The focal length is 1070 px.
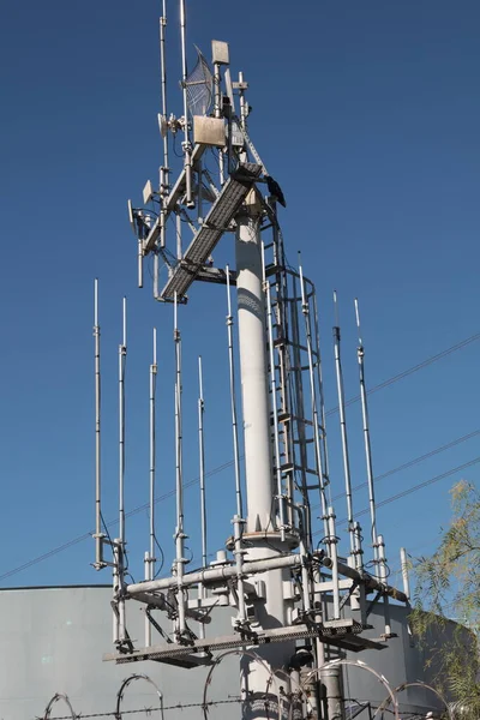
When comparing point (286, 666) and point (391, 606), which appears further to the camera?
point (391, 606)

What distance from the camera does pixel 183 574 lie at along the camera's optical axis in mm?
21422

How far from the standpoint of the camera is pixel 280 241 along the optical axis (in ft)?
85.1

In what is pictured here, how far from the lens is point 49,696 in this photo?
1276 inches

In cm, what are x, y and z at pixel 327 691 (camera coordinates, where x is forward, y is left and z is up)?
(2331, -190, -725)

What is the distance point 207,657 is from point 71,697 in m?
12.3

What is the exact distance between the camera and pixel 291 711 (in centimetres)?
1850

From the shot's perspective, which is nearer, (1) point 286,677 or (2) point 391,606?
(1) point 286,677

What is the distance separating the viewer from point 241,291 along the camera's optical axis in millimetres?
25062

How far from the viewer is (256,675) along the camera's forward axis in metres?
22.6

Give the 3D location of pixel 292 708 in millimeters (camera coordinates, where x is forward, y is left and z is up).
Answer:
(19734, -966, -6450)

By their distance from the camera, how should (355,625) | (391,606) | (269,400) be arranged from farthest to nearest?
(391,606)
(269,400)
(355,625)

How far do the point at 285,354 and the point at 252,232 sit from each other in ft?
9.94

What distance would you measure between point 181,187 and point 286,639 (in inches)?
459

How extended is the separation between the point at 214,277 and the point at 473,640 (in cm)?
1062

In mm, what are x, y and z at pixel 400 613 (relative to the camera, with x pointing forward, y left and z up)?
(37656, -5656, -8961)

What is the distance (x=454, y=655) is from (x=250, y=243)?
10.4m

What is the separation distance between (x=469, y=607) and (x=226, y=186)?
10.7 metres

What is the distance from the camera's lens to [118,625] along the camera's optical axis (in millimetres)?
22656

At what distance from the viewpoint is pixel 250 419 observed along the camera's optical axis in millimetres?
24016

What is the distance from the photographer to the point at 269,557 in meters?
22.1

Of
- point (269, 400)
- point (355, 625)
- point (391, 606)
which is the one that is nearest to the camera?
point (355, 625)
